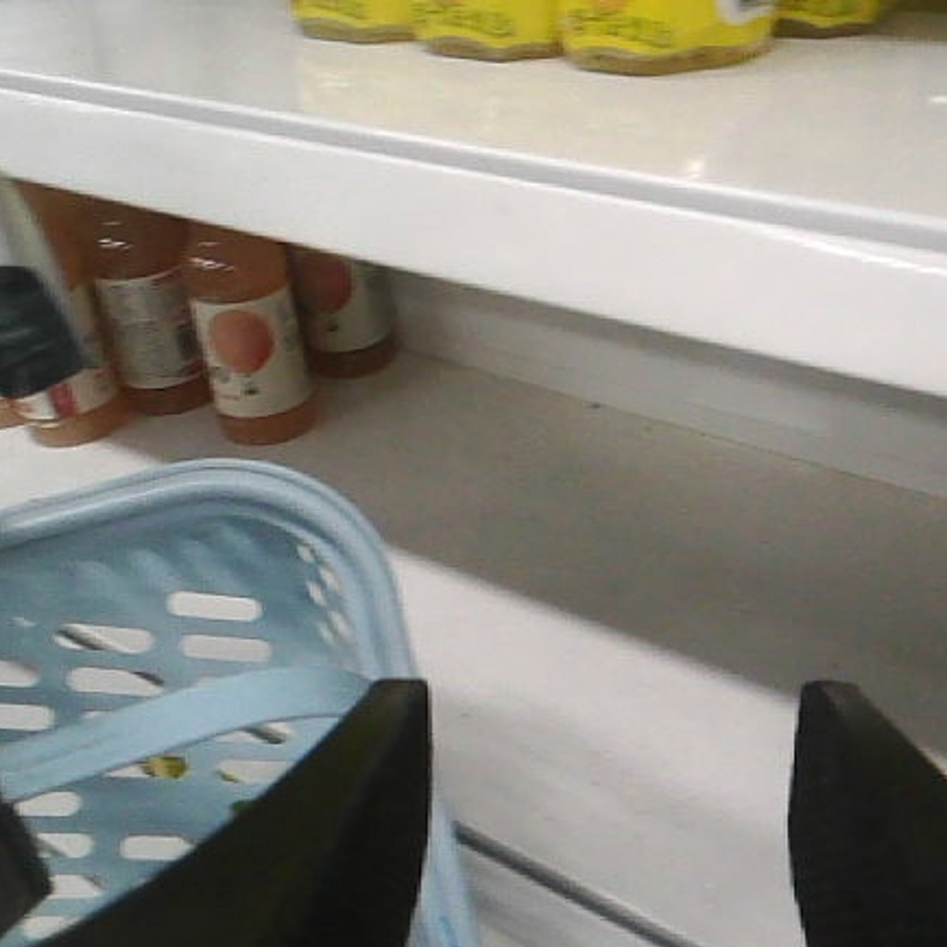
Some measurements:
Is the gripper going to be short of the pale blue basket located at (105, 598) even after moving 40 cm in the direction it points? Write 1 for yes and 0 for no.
0

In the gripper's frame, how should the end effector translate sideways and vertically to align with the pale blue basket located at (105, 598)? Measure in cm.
left: 14.8 cm and down: 6.9 cm

